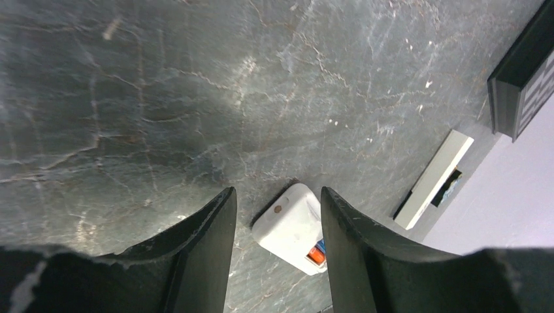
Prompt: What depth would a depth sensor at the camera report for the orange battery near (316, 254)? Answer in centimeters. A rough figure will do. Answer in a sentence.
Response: The depth at the orange battery near (316, 254) is 24 centimeters.

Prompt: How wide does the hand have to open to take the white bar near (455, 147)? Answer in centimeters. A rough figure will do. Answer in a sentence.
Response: A grasp on the white bar near (455, 147) requires a jaw opening of about 3 centimeters.

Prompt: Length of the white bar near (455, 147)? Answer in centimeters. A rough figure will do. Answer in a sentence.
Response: The length of the white bar near (455, 147) is about 15 centimeters.

